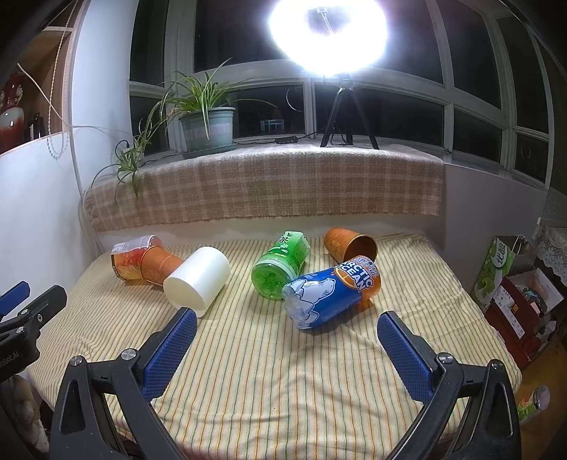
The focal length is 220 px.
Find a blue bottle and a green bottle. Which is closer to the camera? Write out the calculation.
Blue bottle: pixel (331, 292), depth ≈ 25.0 cm
Green bottle: pixel (282, 264), depth ≈ 30.0 cm
Compare the depths: 25.0 < 30.0
Answer: blue bottle
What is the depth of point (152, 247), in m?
0.344
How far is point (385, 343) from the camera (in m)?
0.095
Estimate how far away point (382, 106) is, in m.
0.945
